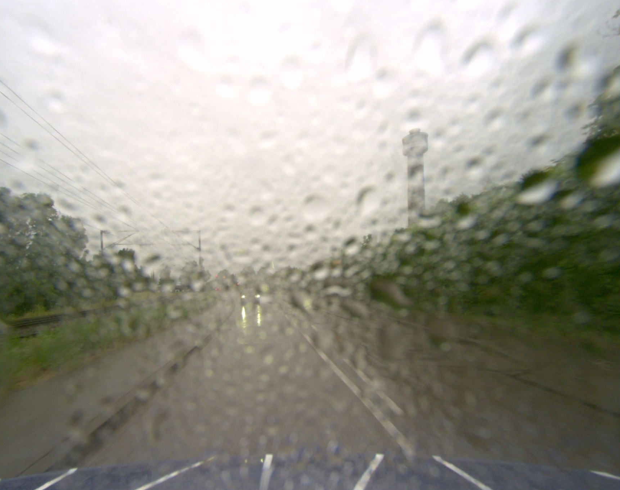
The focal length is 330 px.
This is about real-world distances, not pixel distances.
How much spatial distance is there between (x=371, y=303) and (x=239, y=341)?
14266mm

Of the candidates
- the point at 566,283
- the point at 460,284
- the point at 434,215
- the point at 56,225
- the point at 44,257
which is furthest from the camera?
the point at 434,215

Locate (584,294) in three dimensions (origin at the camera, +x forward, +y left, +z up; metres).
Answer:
(7.78, -5.83, -1.14)

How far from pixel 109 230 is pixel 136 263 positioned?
1258 inches

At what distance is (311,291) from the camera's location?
4811 cm

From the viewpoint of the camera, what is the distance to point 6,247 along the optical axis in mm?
19099

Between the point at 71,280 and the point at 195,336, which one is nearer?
the point at 195,336

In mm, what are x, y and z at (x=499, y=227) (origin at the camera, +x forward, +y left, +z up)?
(10382, -5353, 417)

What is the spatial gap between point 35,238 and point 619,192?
27748 mm

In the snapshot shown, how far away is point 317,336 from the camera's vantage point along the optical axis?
1052 centimetres

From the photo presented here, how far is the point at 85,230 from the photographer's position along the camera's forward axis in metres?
31.5

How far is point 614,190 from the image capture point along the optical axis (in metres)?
7.08

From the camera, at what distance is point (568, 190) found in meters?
8.38

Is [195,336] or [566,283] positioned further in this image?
[195,336]

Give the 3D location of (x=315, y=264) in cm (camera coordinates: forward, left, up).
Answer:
(4304, -36, -263)

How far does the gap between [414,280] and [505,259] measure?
5.95 meters

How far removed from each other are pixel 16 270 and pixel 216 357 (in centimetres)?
2000

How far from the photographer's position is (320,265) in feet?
131

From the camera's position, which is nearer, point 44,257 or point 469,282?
point 469,282

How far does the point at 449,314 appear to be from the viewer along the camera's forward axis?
43.9 feet

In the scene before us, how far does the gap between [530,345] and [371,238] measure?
15.2 metres

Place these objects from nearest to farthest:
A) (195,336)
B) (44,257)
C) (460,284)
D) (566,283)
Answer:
(566,283), (195,336), (460,284), (44,257)

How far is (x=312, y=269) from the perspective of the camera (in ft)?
145
